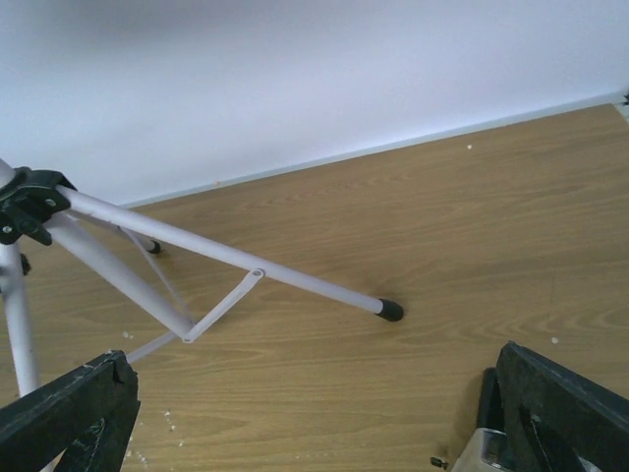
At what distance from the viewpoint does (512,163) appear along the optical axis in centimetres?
47.0

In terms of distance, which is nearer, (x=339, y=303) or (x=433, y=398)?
(x=433, y=398)

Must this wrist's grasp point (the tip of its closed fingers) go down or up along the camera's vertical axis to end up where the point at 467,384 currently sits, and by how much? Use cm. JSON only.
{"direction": "down", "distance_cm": 9.4}

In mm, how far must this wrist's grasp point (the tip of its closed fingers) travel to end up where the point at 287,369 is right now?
315

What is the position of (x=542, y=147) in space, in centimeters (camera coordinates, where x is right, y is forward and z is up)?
(28.0, 47.2, 11.2)

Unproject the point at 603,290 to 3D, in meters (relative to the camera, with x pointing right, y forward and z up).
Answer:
(0.259, 0.342, -0.048)

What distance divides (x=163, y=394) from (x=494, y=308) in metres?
0.358

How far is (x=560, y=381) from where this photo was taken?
0.237 feet

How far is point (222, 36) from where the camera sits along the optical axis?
18.74 inches

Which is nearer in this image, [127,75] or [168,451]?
[168,451]

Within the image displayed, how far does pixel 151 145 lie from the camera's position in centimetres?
61.0

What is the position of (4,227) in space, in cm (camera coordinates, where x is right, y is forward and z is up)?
(-20.4, 24.9, 0.7)

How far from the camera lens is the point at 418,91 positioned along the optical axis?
1.694 feet

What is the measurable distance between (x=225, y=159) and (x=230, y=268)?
20.5 centimetres

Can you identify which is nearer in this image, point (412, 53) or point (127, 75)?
point (412, 53)

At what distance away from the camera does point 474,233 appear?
0.424 m

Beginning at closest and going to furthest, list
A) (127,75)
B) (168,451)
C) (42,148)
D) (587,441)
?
(587,441) → (168,451) → (127,75) → (42,148)

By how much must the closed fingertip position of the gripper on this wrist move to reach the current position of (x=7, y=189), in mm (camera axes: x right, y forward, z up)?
(-200, 150, 64)

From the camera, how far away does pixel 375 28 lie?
0.458 m

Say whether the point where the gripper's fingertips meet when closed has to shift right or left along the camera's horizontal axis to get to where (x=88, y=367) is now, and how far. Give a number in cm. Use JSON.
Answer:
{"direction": "left", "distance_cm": 4.9}

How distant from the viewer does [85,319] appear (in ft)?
1.762

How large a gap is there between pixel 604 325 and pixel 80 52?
26.27 inches

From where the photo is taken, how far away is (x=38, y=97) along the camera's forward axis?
1.834 ft

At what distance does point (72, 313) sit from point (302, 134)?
0.428m

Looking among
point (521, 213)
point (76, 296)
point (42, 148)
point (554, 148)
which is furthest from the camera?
point (42, 148)

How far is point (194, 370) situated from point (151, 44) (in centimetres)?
40.7

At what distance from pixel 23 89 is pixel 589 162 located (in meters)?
0.756
